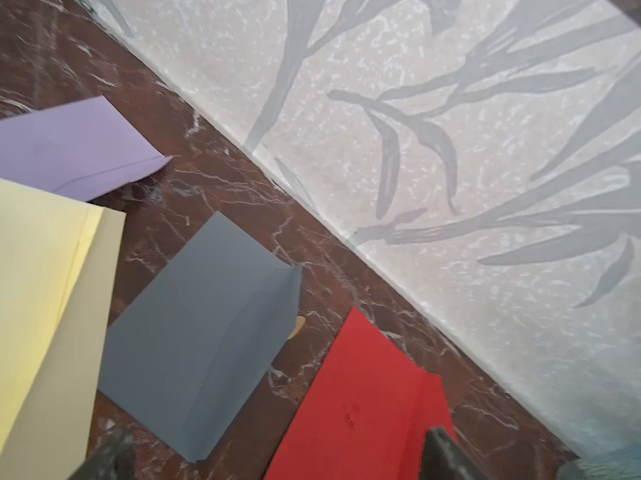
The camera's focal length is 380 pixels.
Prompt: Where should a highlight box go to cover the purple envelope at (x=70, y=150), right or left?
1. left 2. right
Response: 1

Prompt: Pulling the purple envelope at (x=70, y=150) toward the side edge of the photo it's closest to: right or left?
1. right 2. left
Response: 2

